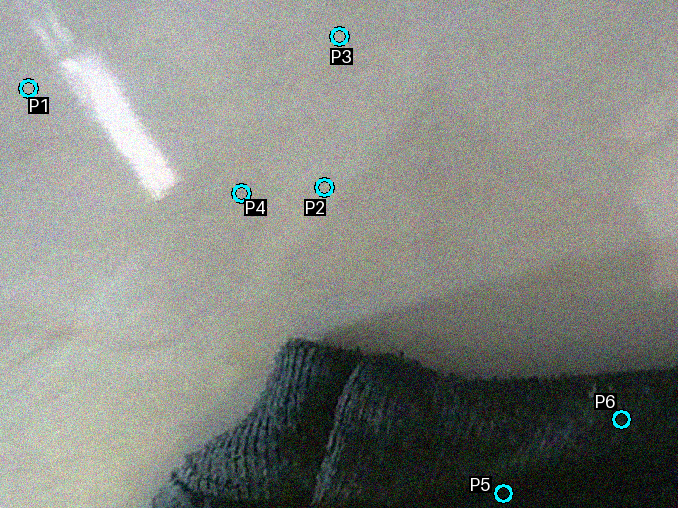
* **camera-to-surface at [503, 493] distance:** 3.2 inches
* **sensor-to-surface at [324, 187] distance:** 3.0 inches
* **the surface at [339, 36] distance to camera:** 2.8 inches
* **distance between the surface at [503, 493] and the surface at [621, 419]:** 0.6 inches
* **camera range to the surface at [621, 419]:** 3.0 inches
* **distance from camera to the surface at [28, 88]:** 3.0 inches
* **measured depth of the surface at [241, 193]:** 3.0 inches
